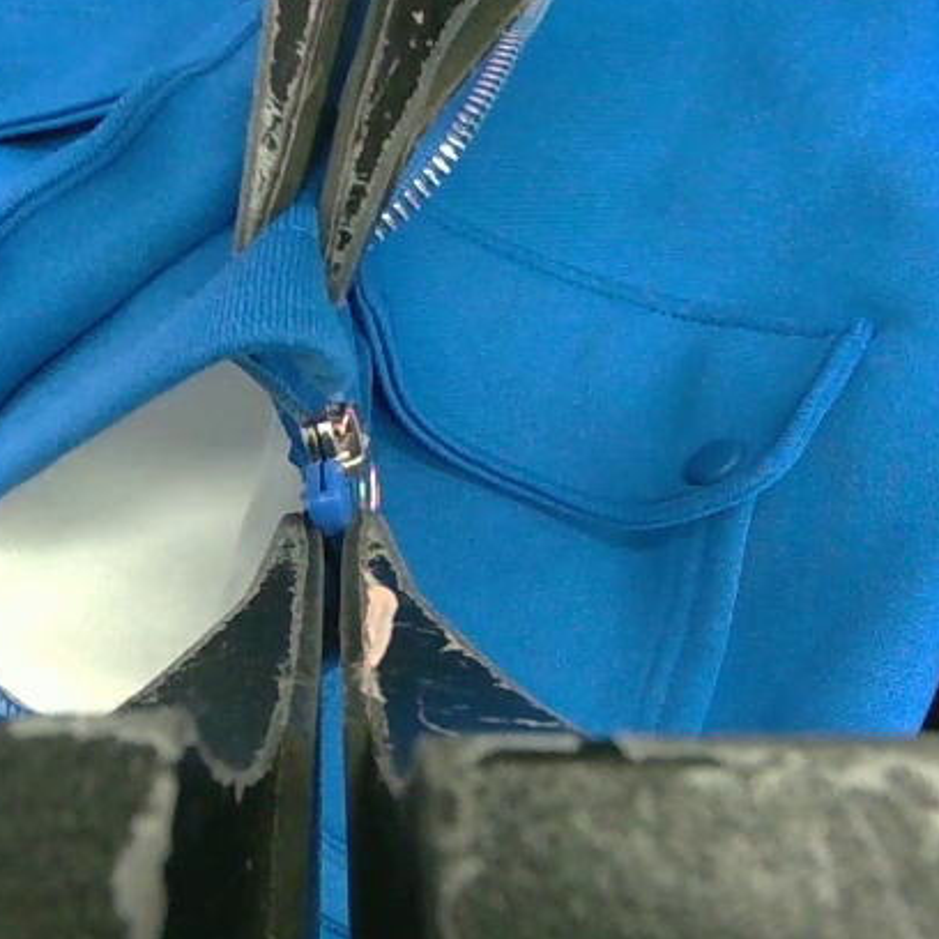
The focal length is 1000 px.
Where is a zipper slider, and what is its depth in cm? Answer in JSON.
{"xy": [344, 484], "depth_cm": 13.4}
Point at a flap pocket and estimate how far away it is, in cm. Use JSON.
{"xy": [622, 403], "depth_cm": 27.9}
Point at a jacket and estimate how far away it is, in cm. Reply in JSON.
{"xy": [776, 350], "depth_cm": 26.2}
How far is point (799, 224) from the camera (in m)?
0.28
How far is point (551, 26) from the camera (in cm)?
32.9
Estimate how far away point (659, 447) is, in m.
0.27
